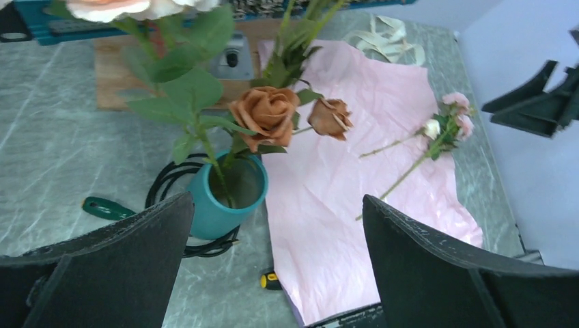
Facing the camera, which way do I nudge the bloom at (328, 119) so it gets nearer the vase, my left or right?
[a] right
[b] left
[a]

Someone says the big peach rose at (264, 107) is farther from the camera than the vase. Are they right?
[a] no
[b] yes
[a]

If you reflected this image in a mirror held along its side edge, would the reflection show the bloom to the left or right of the vase?
[a] left
[b] right
[a]

Relative to the big peach rose at (264, 107), does the vase belong to the background or the foreground of the shot?
[a] the foreground
[b] the background
[b]

If pixels are streamed from the bottom row upward, does the vase arrive after the bloom?
[a] yes
[b] no
[b]

